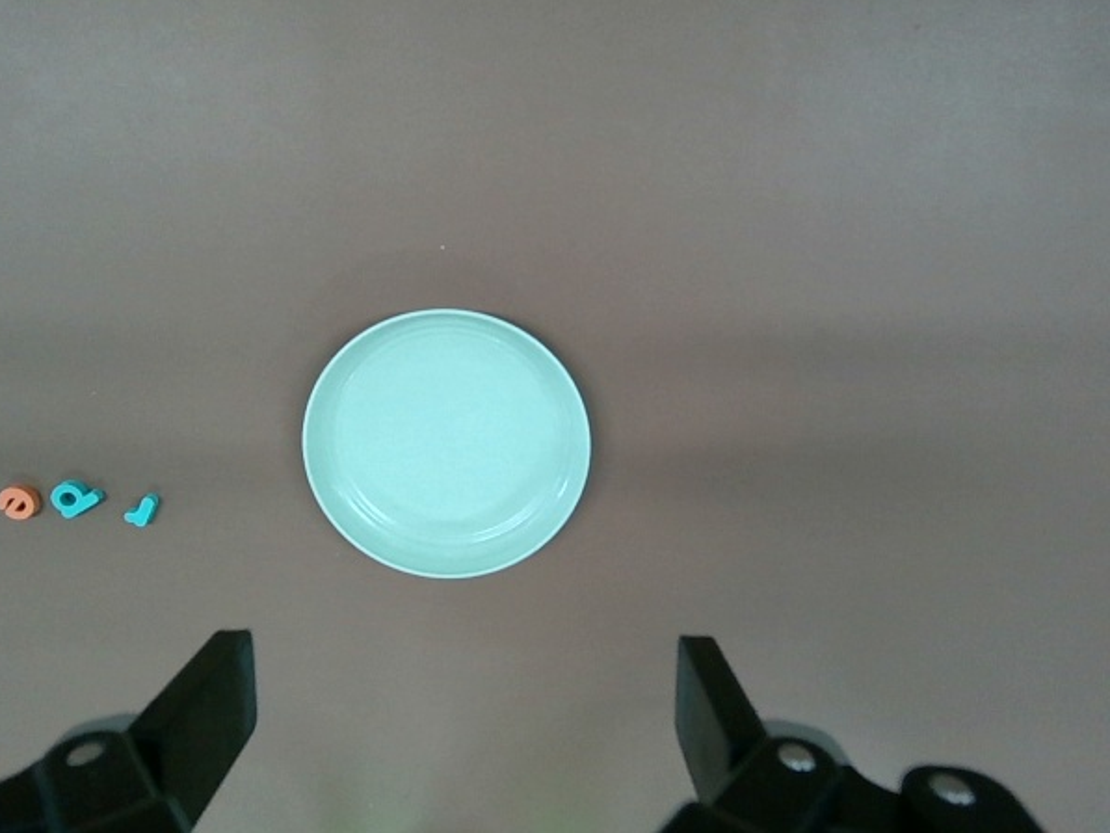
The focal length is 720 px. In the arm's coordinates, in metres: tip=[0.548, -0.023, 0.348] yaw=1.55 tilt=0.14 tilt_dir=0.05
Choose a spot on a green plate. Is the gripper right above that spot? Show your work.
Green plate: pixel (445, 445)
Spot straight below the gripper: (493, 351)
Gap right in the picture ≈ -0.036 m
Gap up in the picture ≈ -0.069 m
Picture right, in the arm's axes = (cos(yaw), sin(yaw)) = (cos(1.55), sin(1.55)) = (0.021, 1.000)
Picture up, in the arm's axes = (-sin(yaw), cos(yaw)) = (-1.000, 0.021)
Move = gap right × picture right + gap up × picture up = -0.036 × (0.021, 1.000) + (-0.069) × (-1.000, 0.021) = (0.068, -0.037) m
Goal = tip + move = (0.548, -0.023) + (0.068, -0.037) = (0.616, -0.060) m
Distance to move = √(0.068² + (-0.037)²) = 0.077 m
Lined up (within 0.02 m)? 0.077 ≥ 0.02, so no
